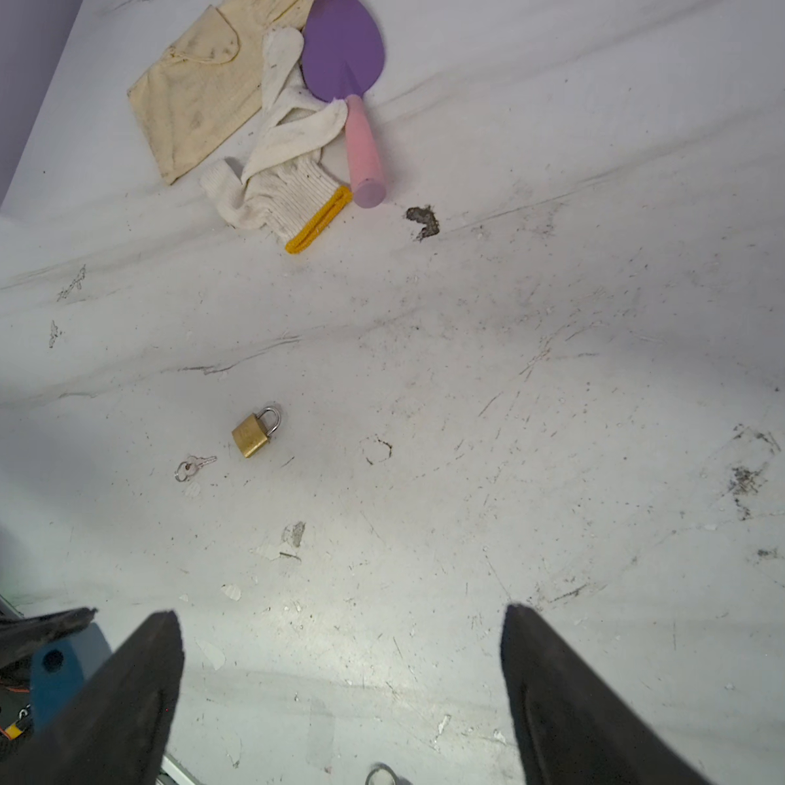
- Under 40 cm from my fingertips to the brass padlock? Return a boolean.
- True
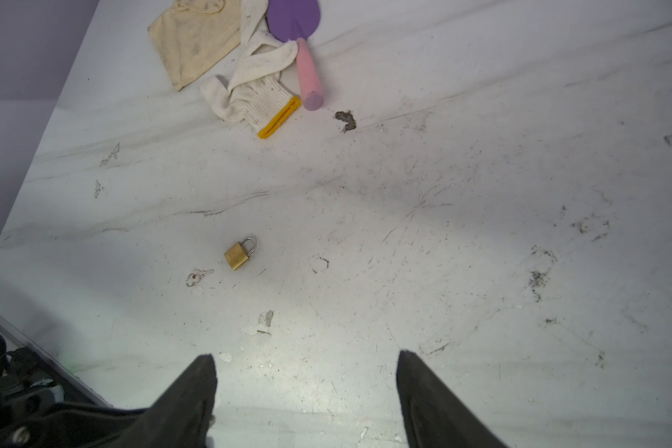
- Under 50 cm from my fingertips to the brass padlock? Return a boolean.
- True
